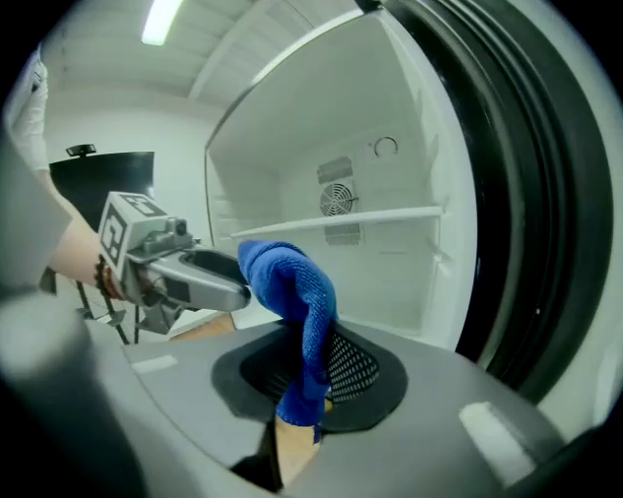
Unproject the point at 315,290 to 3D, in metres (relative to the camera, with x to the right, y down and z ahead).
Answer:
(0.002, 0.024, 0.082)

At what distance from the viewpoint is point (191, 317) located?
434 millimetres

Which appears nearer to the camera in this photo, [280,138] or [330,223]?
[330,223]

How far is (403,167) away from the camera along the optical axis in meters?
0.229

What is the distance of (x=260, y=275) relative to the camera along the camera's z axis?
3.49 inches

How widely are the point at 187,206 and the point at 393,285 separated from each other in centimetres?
176.7

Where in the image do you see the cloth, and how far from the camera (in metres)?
(297, 311), 0.093 metres

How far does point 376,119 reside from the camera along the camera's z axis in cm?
21.3

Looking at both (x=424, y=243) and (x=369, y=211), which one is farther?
(x=369, y=211)

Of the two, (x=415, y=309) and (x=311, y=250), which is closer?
(x=415, y=309)

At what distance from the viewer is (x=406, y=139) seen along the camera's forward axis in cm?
20.8

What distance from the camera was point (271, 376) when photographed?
0.067 metres

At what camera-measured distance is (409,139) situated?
8.05 inches

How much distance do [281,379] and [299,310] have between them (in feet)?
0.150

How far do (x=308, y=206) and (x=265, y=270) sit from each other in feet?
1.041

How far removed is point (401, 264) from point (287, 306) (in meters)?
0.263

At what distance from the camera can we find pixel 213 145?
0.791 ft

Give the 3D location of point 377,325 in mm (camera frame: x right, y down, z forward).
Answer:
(146, 171, 296)
